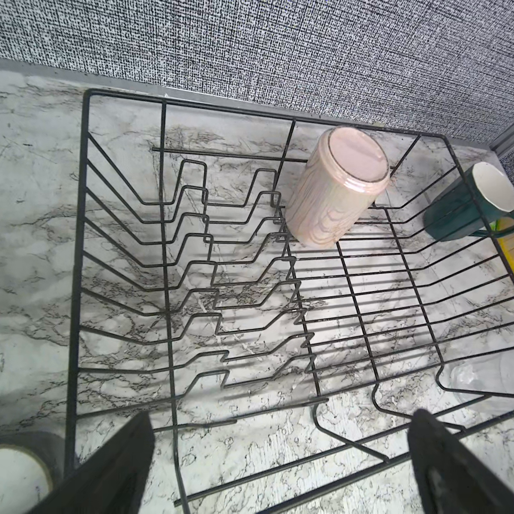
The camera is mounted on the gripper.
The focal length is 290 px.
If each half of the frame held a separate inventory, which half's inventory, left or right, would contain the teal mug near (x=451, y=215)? right
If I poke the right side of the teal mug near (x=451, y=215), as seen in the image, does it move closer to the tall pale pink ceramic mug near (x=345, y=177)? yes
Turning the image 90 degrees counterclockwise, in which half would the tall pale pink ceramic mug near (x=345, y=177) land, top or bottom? top
